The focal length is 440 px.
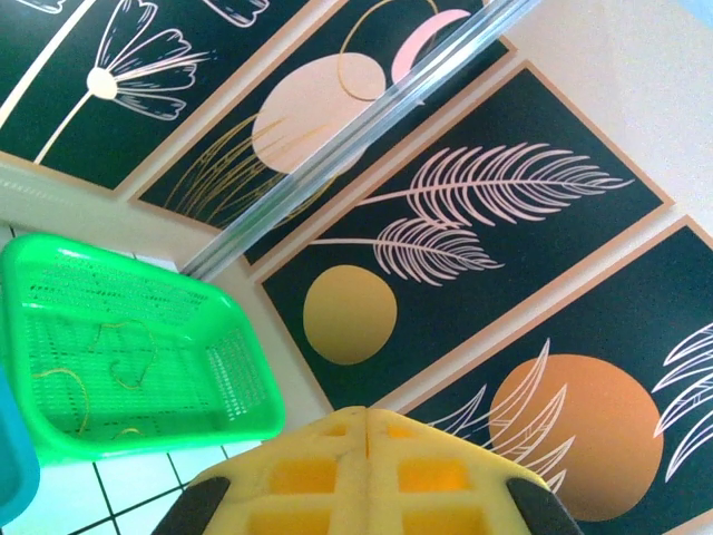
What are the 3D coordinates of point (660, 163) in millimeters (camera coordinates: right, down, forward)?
(447, -156, 638)

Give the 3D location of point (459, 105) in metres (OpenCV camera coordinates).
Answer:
(0.183, -0.286, 0.764)

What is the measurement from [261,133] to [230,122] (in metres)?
0.062

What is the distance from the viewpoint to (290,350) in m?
0.820

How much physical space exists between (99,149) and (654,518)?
881mm

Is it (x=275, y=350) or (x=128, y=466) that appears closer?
(x=128, y=466)

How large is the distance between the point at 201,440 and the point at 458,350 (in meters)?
0.410

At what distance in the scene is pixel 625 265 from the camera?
0.637 meters

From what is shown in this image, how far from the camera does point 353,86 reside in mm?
724

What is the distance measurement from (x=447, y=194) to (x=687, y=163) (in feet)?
1.131

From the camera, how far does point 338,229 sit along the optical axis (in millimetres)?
820

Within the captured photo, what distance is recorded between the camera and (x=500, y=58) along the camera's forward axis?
2.451 feet

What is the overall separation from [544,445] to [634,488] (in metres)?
0.122

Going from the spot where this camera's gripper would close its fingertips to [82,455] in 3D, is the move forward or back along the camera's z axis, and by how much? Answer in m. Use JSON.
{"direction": "forward", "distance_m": 0.280}

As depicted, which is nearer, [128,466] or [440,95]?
[128,466]

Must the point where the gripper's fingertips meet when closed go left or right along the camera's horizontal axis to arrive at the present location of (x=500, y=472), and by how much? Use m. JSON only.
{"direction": "right", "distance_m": 0.021}

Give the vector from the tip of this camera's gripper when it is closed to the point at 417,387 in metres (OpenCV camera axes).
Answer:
(0.102, 0.160, 0.635)

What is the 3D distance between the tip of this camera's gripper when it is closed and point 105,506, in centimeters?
49.8

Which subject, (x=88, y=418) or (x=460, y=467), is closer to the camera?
(x=460, y=467)

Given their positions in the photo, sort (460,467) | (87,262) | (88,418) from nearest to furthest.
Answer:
(460,467)
(88,418)
(87,262)

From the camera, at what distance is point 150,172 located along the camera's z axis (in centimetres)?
64.0

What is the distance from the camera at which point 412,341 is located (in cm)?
74.1

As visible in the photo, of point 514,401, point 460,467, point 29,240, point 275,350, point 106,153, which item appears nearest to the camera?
point 460,467

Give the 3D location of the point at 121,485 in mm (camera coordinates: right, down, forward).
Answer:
(-259, 240, 487)

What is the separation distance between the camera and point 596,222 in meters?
0.660

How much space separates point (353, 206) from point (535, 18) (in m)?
0.441

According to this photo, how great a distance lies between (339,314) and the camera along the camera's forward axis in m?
0.797
